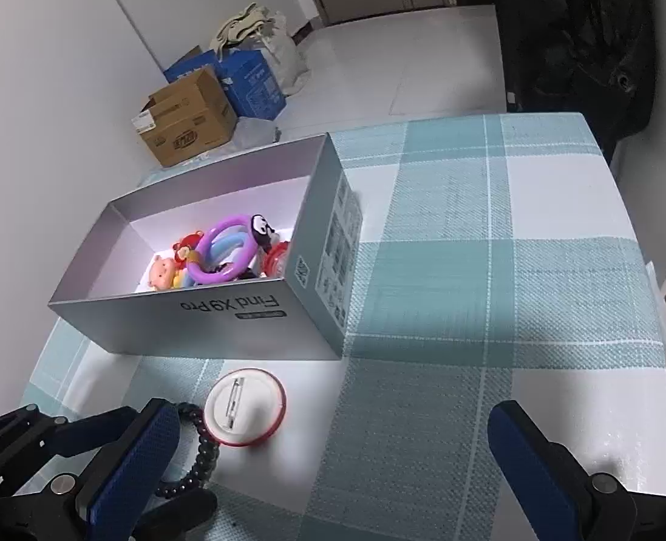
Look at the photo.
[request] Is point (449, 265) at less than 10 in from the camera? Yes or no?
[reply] Yes
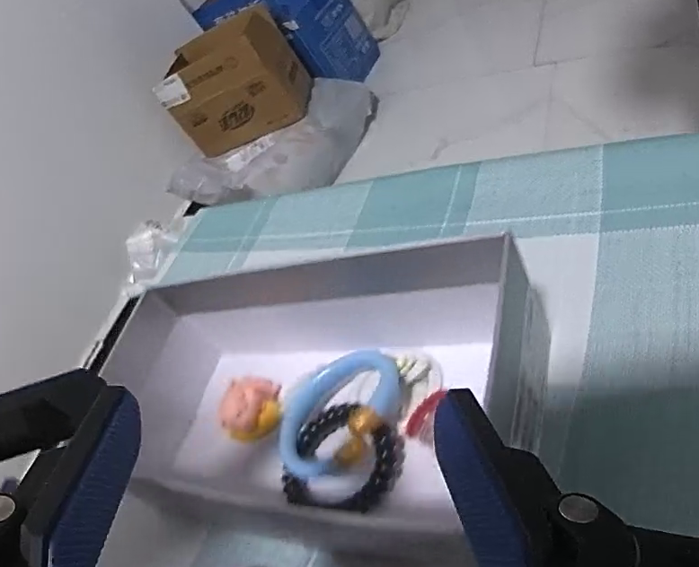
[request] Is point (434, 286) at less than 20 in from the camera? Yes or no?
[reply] Yes
